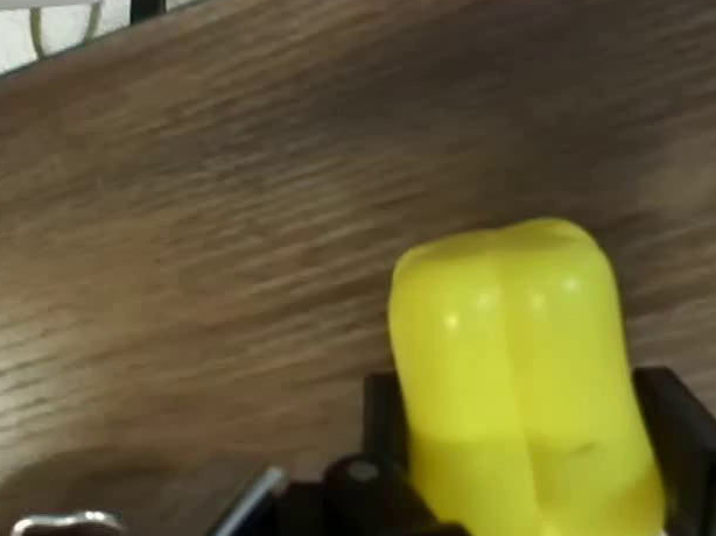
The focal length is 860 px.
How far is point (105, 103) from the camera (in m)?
0.164
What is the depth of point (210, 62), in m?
0.159
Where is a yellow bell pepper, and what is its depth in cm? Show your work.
Pixel: (512, 354)
Endpoints: (409, 434), (631, 383)
Apparent size = sqrt((631 - 409)^2 + (434 - 383)^2) = 228 px
True size: about 3.6 cm
Distance from the camera = focal length * true size / apparent size = 860 * 3.6 / 228 = 13.6 cm
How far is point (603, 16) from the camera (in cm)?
15.0
